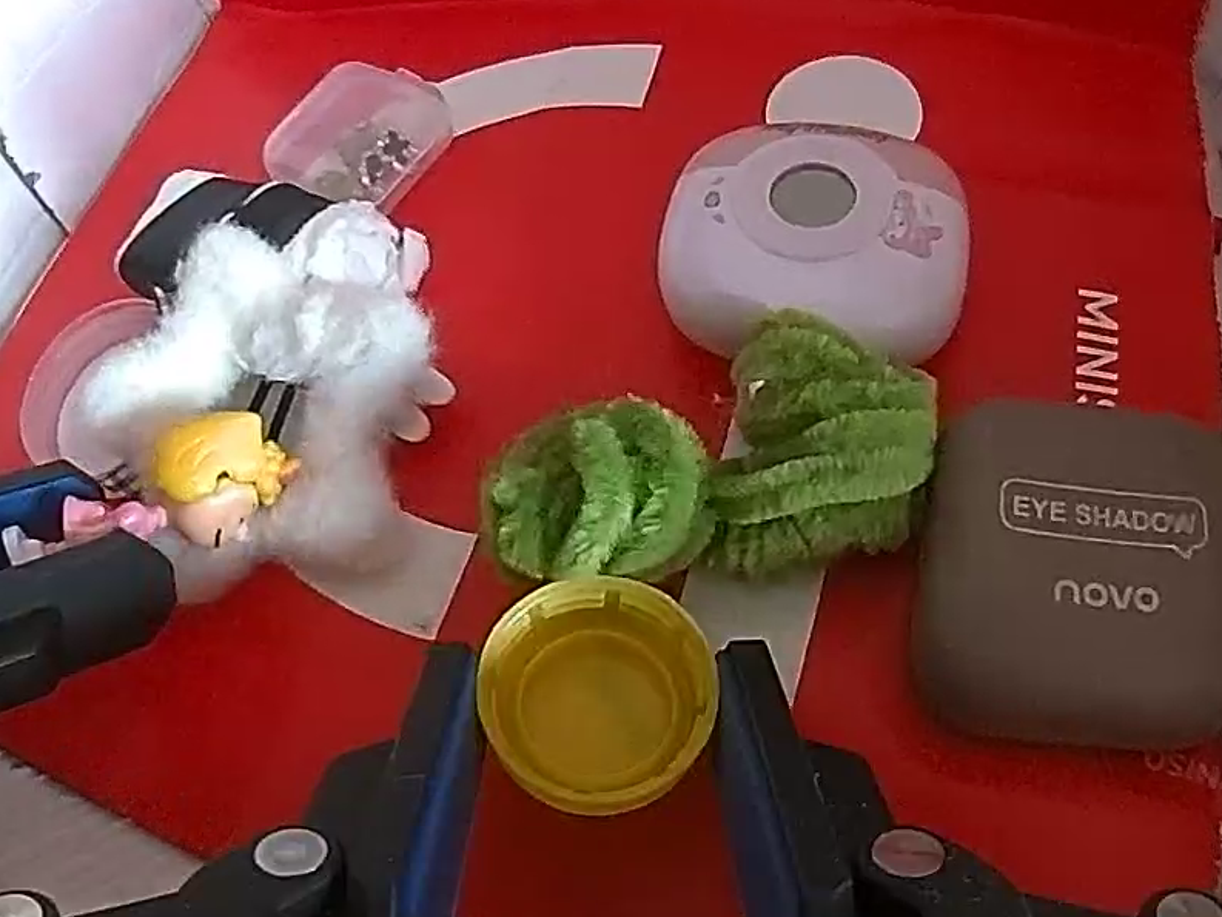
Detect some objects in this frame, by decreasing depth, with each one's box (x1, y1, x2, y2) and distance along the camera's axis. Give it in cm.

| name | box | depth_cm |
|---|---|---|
| small clear plastic box | [262, 62, 452, 210] | 18.5 |
| white fluffy plush toy | [62, 176, 453, 603] | 15.4 |
| white toy camera | [658, 85, 969, 364] | 13.9 |
| green fuzzy pipe cleaner | [482, 396, 715, 581] | 12.0 |
| green fuzzy pipe cleaner | [703, 310, 937, 578] | 11.9 |

